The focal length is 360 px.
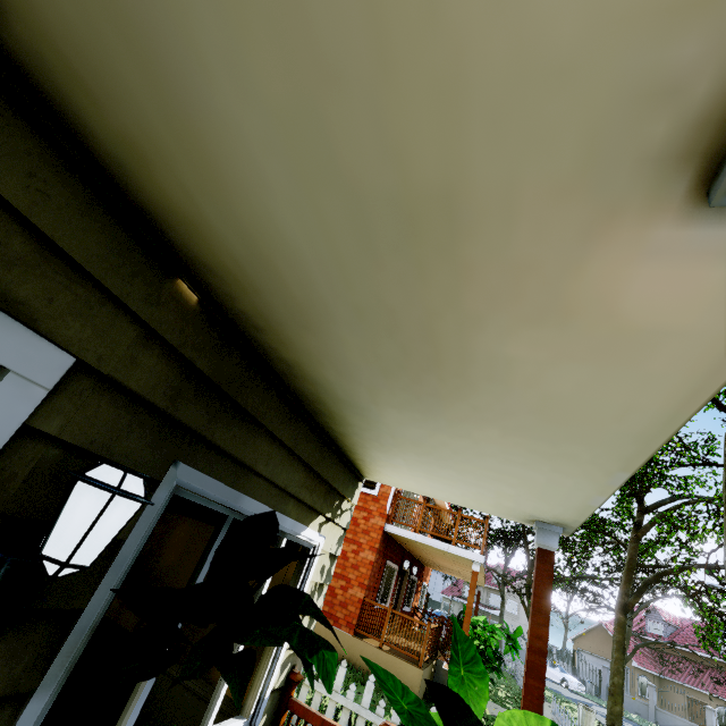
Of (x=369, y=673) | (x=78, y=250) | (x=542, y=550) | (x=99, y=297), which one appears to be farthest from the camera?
(x=369, y=673)

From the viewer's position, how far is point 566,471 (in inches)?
79.7

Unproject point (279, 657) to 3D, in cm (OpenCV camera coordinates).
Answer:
(-64, 225, 278)

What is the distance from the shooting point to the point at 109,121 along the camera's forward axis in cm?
104

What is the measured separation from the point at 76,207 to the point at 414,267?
1.12 meters

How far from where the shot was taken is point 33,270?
1.11m

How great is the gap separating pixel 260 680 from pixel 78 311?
2899mm

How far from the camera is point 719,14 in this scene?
52 cm

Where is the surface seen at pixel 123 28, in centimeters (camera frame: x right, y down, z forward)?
(-54, -75, 81)

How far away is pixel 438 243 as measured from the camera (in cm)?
102

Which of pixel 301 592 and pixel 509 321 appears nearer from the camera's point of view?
pixel 509 321

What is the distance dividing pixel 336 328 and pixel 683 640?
55.2m

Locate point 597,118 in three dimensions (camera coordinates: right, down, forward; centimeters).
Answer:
(43, -45, 67)

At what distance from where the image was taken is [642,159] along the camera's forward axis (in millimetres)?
696

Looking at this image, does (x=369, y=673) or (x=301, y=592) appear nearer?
(x=301, y=592)

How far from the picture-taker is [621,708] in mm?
14844

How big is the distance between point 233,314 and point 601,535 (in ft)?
96.0

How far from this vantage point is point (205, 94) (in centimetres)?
88

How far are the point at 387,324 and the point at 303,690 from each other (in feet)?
21.5

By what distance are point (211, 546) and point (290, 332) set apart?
1.30m

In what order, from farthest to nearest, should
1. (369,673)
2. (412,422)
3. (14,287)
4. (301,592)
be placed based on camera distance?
(369,673) > (412,422) > (301,592) > (14,287)

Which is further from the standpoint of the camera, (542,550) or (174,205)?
(542,550)

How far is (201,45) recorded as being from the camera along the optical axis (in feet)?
2.59
